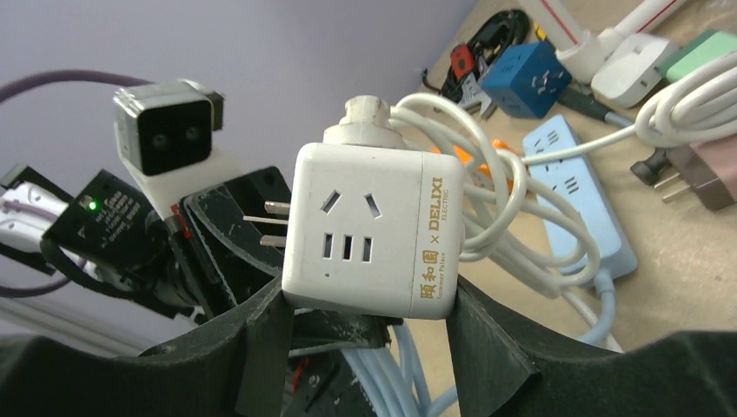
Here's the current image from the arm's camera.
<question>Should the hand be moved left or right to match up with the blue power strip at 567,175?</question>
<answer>Right.</answer>
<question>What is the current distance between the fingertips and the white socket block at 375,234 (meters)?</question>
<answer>0.038 m.</answer>
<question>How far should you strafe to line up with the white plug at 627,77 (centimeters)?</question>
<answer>Right: 21.4 cm.</answer>
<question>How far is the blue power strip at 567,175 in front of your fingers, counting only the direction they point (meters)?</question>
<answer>0.145 m.</answer>
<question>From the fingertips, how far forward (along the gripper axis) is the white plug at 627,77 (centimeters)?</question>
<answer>21.4 cm.</answer>
